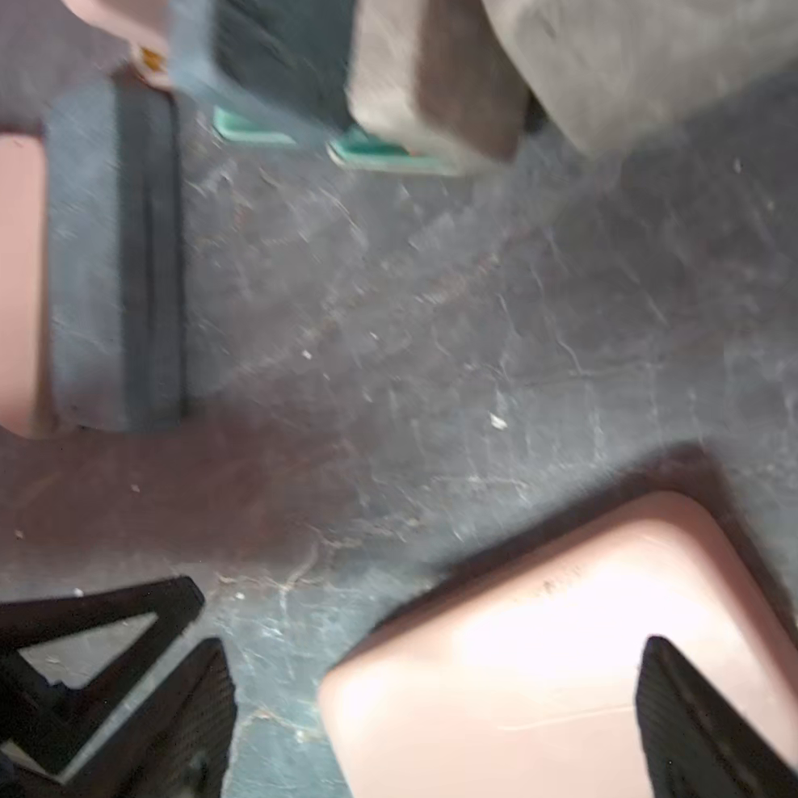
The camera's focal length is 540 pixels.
**Question:** sideways move needed to align with the pink case at (479,720)? No need to be exact.
**Answer:** right: 15 mm

**Question:** What is the up/down distance the TCP must travel in the tool frame to align with the pink case at (479,720)? No need to be exact.
**Answer:** down: 92 mm

**Question:** How much farther forward along the gripper's axis is the pink case at (479,720) than the fingertips? No need to be exact.
**Answer:** 51 mm

